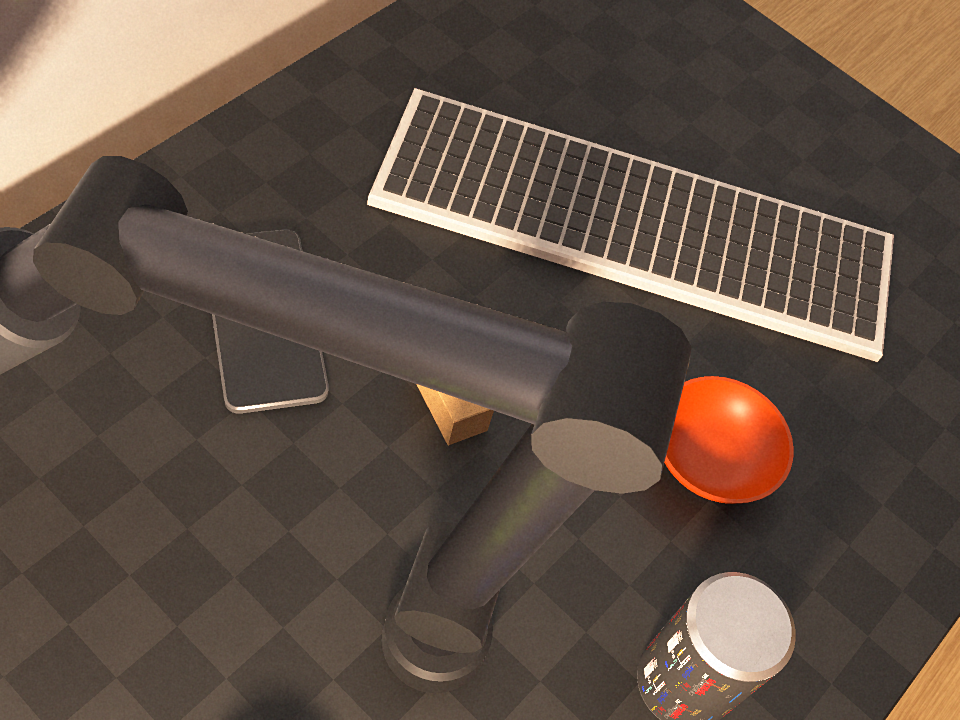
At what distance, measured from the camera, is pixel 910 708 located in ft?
4.72

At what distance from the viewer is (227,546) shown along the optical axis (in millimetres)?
789

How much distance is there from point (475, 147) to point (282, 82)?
181 millimetres

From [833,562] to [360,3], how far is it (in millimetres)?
706

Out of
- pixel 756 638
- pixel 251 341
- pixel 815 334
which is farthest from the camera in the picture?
pixel 815 334

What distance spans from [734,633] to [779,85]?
0.61 m

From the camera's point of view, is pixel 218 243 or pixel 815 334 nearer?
pixel 218 243

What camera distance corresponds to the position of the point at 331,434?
2.770ft

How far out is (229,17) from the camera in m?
1.03

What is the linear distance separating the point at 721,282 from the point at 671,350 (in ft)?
1.65

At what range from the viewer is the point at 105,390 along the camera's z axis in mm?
837

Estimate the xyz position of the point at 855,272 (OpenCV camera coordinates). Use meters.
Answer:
(0.313, -0.073, 0.973)

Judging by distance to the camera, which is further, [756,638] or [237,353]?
[237,353]

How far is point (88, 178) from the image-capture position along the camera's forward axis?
56.6 centimetres

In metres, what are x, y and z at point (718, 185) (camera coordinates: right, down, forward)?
(0.205, -0.150, 1.001)

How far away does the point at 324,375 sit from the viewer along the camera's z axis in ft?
2.82

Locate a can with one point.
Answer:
(716, 649)

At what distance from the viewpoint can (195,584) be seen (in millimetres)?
773
